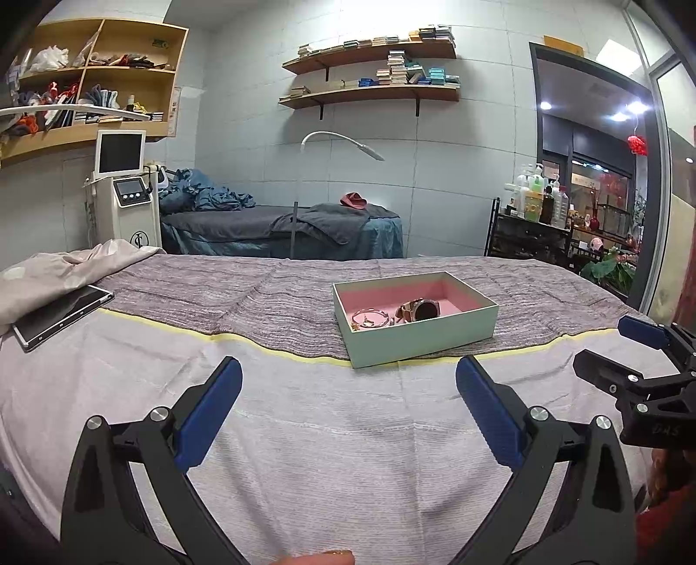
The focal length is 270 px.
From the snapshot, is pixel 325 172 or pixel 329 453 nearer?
pixel 329 453

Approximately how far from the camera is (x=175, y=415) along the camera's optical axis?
63mm

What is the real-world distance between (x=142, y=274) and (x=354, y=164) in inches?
57.30

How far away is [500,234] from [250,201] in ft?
5.54

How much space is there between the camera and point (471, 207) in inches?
54.56

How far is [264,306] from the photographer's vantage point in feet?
1.37

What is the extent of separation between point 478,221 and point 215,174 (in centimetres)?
233.3

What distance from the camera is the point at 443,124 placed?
4.271 ft

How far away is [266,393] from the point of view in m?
0.23

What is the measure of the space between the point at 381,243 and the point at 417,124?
33.33 inches

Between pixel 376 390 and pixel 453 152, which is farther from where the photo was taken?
pixel 453 152

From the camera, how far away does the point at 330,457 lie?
0.562 feet

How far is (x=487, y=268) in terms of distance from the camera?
568 mm

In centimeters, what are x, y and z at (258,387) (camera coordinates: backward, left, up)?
(-24.1, 8.9, -10.6)

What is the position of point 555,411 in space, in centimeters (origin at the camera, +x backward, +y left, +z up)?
(-17.3, -19.8, -12.5)

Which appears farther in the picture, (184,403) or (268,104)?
(268,104)

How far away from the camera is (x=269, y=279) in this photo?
1.744 ft

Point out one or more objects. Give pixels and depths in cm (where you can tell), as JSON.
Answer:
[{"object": "bracelet", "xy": [370, 320]}, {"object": "box", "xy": [418, 335], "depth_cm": 29.1}, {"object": "tablet", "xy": [61, 320]}, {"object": "watch", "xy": [420, 309], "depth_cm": 36.0}]
